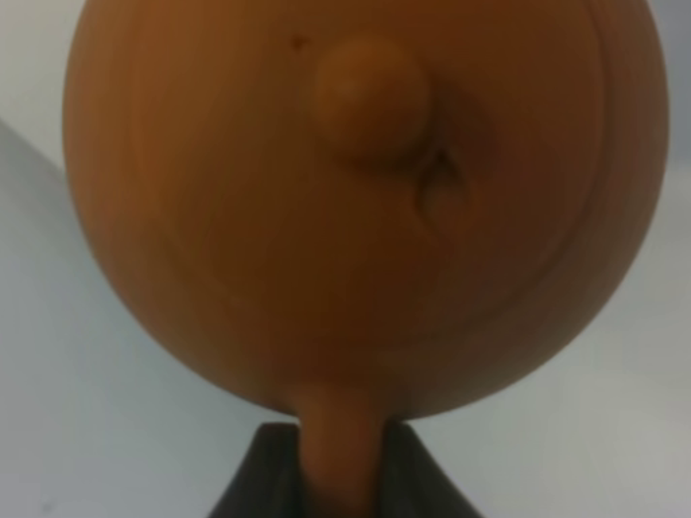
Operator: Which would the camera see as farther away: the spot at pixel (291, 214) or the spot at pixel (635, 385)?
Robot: the spot at pixel (635, 385)
